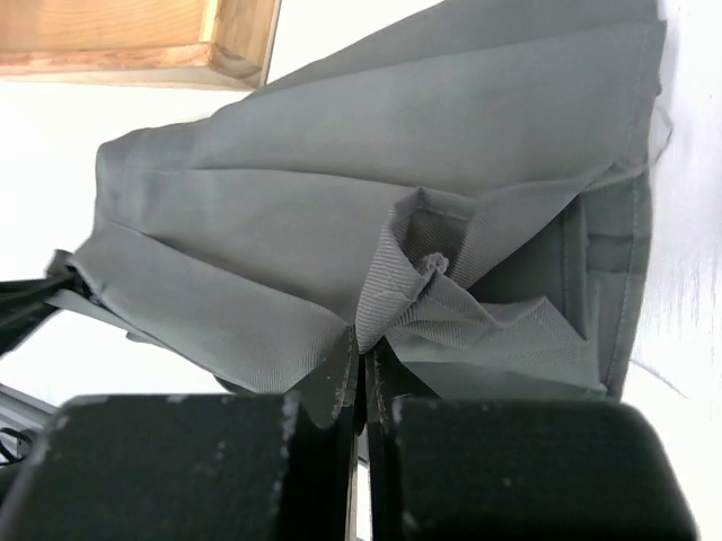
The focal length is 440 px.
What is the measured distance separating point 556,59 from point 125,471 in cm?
28.0

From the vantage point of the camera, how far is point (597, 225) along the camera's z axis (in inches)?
9.30

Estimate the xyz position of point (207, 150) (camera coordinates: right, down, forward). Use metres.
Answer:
(-0.118, -0.102, 0.335)

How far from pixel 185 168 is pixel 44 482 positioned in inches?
13.40

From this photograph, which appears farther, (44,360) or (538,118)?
(44,360)

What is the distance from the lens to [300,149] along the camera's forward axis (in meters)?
0.30

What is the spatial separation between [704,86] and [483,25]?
4.67 inches

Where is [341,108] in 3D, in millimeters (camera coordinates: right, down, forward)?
(-14, -119, 298)

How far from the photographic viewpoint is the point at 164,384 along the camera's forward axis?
0.42 metres

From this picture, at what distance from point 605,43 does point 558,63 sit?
24 millimetres

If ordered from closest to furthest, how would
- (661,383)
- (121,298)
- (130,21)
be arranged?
(661,383) < (121,298) < (130,21)

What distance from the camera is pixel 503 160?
252mm

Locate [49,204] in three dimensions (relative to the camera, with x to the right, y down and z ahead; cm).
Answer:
(-38.4, -10.0, 53.9)

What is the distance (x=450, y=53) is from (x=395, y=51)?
3.9 cm

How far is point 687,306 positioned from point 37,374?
2.226 feet

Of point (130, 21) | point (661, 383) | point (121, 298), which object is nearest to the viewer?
point (661, 383)

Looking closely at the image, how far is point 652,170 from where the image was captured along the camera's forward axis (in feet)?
0.74

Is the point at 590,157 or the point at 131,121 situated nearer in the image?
the point at 590,157

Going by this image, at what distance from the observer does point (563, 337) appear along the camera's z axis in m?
0.23

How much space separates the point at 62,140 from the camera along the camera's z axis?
520mm

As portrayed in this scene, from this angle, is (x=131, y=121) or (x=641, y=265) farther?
(x=131, y=121)

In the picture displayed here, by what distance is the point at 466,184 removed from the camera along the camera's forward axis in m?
0.26

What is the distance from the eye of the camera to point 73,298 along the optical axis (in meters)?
0.30
